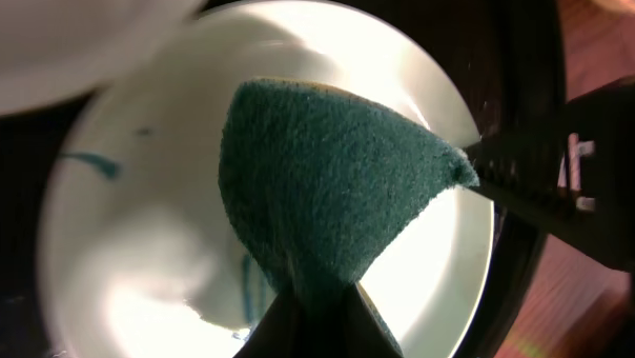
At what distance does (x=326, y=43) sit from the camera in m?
0.15

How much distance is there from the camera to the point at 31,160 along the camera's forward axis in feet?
0.37

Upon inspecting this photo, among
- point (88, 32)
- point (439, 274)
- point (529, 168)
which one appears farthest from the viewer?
point (439, 274)

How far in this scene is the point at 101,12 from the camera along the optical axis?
0.366 feet

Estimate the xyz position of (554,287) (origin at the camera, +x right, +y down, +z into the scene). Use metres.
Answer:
(0.167, 0.077, 0.237)

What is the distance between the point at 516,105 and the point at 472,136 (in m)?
0.06

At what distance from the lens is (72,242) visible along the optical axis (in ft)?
0.39

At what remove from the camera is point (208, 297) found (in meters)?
0.14

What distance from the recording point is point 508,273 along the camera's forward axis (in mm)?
216

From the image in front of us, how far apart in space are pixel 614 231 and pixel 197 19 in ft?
0.54

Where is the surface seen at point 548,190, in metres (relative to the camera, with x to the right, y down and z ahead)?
(0.099, 0.005, 0.144)

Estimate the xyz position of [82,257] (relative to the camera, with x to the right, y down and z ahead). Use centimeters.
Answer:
(-8.3, 2.8, 12.1)

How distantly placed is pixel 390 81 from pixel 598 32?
192 mm

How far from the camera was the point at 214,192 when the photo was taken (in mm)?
139

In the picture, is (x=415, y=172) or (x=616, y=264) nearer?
(x=415, y=172)

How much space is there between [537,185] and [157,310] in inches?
6.52

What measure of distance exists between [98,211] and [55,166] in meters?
0.02

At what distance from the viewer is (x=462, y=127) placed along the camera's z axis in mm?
175

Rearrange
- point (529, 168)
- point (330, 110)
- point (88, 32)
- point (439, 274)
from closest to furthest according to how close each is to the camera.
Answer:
point (330, 110) < point (88, 32) < point (529, 168) < point (439, 274)

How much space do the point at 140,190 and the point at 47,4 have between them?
0.07m

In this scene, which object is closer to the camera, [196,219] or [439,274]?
[196,219]

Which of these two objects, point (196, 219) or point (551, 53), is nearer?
point (196, 219)

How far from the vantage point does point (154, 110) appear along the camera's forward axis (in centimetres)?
12.7
